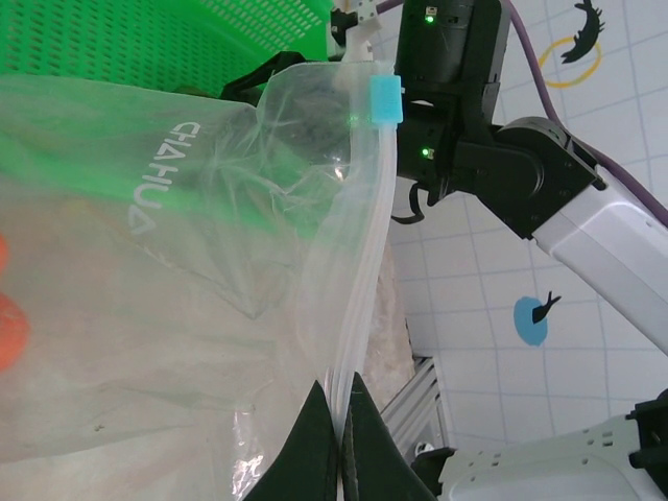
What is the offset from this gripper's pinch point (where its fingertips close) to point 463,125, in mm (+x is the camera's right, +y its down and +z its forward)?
(85, -116, 172)

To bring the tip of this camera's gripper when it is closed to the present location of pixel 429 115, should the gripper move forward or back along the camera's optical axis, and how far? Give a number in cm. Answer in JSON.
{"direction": "forward", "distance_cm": 17.7}

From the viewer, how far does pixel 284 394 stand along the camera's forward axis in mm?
426

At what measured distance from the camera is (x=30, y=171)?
10.60 inches

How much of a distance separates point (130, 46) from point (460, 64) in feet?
0.88

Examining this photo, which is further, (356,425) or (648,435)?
(648,435)

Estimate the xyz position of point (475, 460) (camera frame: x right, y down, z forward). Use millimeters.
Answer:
(148, 216, 421)

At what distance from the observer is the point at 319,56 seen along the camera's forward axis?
1.539ft

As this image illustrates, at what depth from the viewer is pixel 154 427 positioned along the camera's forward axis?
0.32m

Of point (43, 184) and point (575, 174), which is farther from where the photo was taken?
point (43, 184)

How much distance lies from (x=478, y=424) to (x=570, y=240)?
1.979 ft

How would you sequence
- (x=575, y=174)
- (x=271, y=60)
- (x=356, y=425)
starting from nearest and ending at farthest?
(x=356, y=425), (x=575, y=174), (x=271, y=60)

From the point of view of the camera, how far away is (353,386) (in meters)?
0.08

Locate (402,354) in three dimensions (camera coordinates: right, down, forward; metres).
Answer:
(0.115, 0.169, 0.679)

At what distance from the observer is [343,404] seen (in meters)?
0.08

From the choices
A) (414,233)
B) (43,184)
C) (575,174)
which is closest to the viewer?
(575,174)

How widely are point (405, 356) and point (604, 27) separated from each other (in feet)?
1.82

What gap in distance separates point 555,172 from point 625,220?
49 mm

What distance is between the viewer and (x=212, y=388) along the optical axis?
0.36m

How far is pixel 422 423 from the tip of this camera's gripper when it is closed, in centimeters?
68.5

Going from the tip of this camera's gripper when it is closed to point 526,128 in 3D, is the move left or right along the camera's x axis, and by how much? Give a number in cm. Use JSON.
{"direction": "right", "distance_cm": 11.5}

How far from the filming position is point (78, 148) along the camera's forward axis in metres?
0.28

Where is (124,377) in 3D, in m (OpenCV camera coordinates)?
(-0.158, 0.094, 0.307)

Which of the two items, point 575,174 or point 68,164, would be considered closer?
point 575,174

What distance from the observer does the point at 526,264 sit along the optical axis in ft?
2.15

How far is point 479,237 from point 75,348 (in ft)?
1.95

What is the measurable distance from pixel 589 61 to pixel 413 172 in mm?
458
